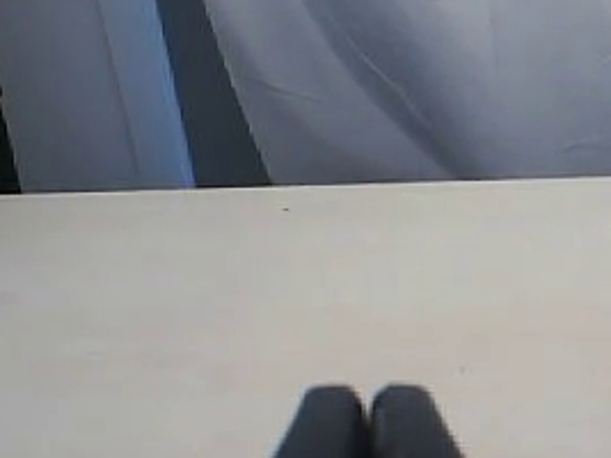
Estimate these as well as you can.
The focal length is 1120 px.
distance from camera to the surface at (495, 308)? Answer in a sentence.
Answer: I'd say 26.4 inches.
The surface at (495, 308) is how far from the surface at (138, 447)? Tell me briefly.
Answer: approx 8.7 inches
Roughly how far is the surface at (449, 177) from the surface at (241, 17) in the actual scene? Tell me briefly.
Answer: ~9.8 inches
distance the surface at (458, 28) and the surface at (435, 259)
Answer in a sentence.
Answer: That's roughly 11.2 inches.
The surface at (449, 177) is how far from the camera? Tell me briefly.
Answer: Roughly 42.2 inches.
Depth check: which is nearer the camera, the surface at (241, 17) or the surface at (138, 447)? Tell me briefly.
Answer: the surface at (138, 447)
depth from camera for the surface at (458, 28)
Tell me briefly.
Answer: 36.7 inches or so.
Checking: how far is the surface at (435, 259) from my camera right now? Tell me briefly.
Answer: Depth: 28.5 inches.
